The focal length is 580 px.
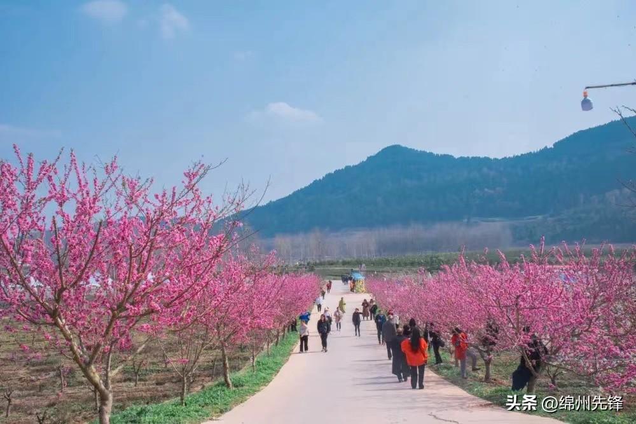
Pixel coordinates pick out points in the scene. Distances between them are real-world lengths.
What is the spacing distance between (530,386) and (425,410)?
2.50 metres

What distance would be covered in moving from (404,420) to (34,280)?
17.9ft

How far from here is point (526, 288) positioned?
11.1 metres

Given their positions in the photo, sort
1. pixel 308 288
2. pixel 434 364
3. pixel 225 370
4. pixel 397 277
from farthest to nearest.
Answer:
pixel 397 277 > pixel 308 288 > pixel 434 364 > pixel 225 370

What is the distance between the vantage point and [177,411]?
967 centimetres

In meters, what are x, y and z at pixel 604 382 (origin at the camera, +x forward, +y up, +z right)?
(10.48, -3.08, 5.15)

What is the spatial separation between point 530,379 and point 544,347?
0.65 meters

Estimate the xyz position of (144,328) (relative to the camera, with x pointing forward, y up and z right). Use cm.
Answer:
(734, -147, -219)

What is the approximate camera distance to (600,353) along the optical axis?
10.2 metres

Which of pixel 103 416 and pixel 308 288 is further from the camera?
pixel 308 288

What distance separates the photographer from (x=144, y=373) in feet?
69.6

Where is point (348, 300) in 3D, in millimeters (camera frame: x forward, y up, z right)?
(51281, -7775, 2657)

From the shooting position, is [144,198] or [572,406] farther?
[572,406]

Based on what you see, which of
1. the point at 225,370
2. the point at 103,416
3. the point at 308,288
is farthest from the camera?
the point at 308,288

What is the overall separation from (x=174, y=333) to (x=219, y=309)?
7.76 feet

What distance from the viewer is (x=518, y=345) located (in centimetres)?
1046

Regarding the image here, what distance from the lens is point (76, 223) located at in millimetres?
6773

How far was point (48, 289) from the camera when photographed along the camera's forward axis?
7.11m

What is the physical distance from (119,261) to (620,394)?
9.00 metres

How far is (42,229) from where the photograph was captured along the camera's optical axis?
6.75 metres

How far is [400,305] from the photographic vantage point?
26953mm

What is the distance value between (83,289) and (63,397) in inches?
469

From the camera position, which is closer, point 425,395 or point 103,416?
point 103,416
